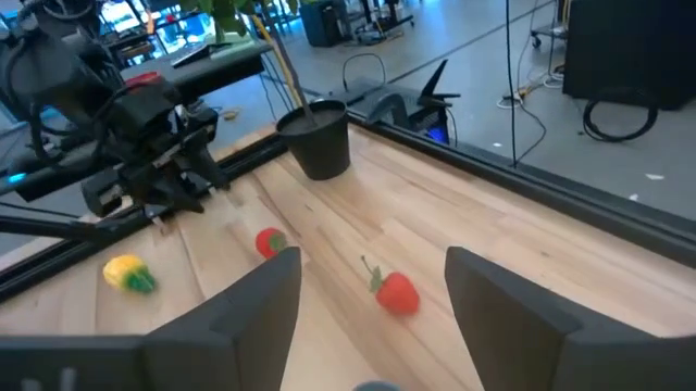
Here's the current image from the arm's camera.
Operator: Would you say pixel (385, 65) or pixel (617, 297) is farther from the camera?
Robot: Pixel (385, 65)
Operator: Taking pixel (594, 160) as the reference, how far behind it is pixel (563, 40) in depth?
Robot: 1.107 metres
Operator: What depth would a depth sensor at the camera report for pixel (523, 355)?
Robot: 0.069 metres
